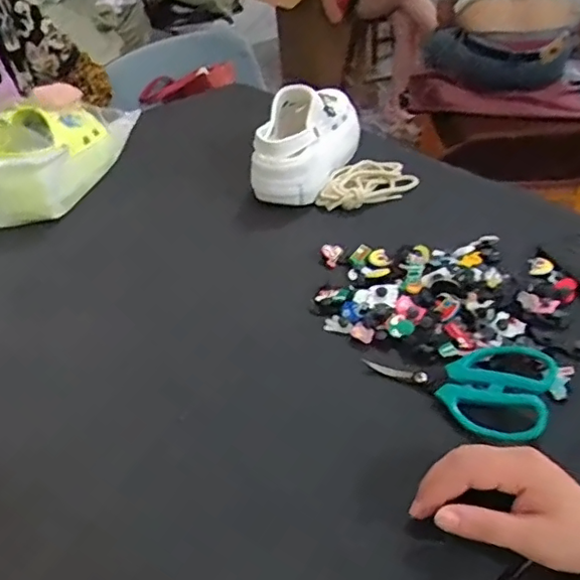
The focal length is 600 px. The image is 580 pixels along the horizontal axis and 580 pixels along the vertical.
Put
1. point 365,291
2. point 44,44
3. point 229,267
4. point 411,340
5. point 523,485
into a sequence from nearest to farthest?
point 523,485, point 411,340, point 365,291, point 229,267, point 44,44

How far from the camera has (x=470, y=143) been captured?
1.885 metres

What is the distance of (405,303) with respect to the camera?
1.914 ft

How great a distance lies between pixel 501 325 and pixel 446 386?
3.70 inches

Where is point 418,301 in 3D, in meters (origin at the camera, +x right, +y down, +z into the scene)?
(0.125, 0.011, 0.581)

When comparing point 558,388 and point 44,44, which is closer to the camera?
point 558,388

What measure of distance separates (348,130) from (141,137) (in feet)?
1.029

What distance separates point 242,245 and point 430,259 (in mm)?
274

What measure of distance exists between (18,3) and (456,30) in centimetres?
186.8

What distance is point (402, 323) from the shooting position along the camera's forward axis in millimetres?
558

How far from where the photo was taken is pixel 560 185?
1.996 meters

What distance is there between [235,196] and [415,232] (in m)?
0.247

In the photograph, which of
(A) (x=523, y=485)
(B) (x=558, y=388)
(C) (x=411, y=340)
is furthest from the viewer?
(C) (x=411, y=340)

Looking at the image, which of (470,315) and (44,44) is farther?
(44,44)

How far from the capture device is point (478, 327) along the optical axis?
1.796 feet

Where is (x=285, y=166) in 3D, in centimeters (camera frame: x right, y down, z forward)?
(-0.6, -15.4, 74.4)

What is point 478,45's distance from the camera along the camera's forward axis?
2.397m

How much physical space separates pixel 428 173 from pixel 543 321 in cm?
32.5

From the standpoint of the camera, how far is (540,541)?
14.39 inches

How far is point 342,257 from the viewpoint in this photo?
2.212 ft

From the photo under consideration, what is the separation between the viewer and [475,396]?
0.482m

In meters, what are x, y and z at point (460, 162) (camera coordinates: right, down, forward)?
(0.574, -0.428, 2.000)

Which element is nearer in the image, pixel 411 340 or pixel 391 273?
pixel 411 340
